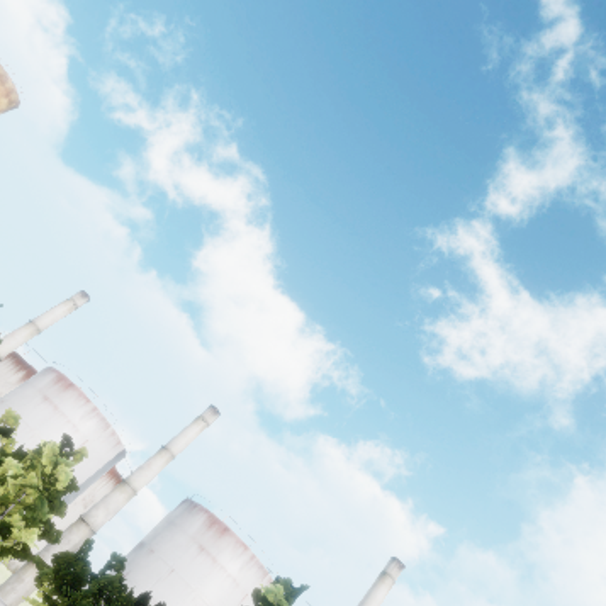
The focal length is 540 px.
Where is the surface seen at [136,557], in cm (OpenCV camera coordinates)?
(-1497, 2325, 4877)

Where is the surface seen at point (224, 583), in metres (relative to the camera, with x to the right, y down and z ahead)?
(-6.83, 24.92, 47.13)

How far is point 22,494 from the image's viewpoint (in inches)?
919

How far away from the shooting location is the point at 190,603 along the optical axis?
45.5 m

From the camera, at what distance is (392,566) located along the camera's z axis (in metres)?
48.9

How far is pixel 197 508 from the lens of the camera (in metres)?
51.3

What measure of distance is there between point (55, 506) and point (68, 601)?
3.85 metres

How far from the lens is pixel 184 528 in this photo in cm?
4973

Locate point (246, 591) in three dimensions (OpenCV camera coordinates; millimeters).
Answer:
(-4999, 26290, 48145)

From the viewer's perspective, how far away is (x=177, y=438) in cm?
5514

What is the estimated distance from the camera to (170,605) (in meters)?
45.0

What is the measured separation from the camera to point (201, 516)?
1982 inches

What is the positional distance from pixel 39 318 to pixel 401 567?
45862 millimetres

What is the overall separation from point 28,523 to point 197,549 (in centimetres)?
2836

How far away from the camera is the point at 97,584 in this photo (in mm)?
22880
